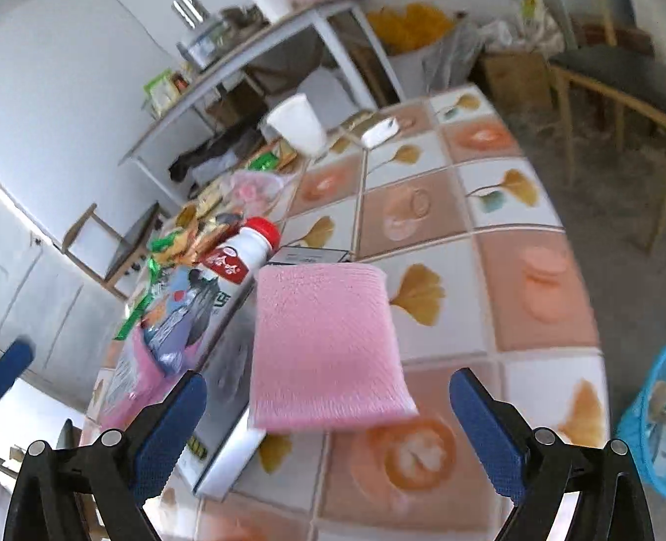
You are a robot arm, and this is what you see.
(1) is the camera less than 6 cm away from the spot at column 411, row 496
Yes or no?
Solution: no
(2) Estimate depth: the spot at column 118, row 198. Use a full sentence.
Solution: The camera sees the spot at column 118, row 198 at a depth of 155.9 cm.
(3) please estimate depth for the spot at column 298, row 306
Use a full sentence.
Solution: The spot at column 298, row 306 has a depth from the camera of 17.4 cm.
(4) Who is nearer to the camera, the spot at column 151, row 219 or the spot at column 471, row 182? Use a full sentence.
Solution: Of the spot at column 151, row 219 and the spot at column 471, row 182, the camera is closer to the spot at column 471, row 182.
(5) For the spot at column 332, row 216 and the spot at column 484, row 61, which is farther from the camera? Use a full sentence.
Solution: Given the spot at column 332, row 216 and the spot at column 484, row 61, the farther one from the lens is the spot at column 484, row 61.
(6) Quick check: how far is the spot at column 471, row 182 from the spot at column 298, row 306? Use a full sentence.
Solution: A string stretched from the spot at column 471, row 182 to the spot at column 298, row 306 would measure 19.1 cm.
